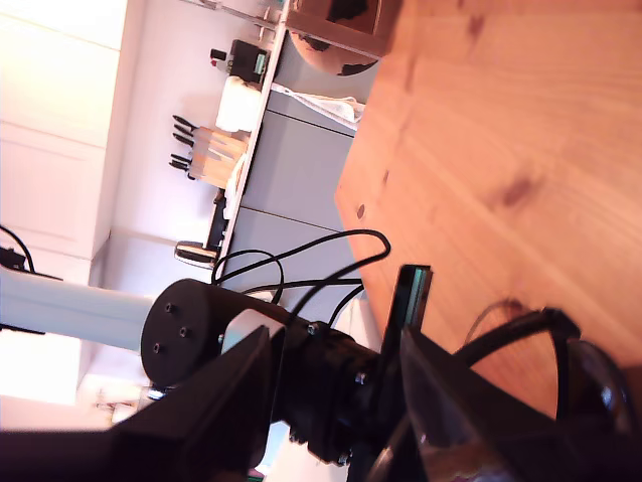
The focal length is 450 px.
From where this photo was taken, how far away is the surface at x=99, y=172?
2.25 m.
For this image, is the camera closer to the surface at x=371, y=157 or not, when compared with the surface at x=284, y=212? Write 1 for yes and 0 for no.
1
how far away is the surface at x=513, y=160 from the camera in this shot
0.33 m.
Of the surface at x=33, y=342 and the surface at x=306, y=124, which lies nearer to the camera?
The surface at x=306, y=124.
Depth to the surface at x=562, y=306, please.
0.25 m.
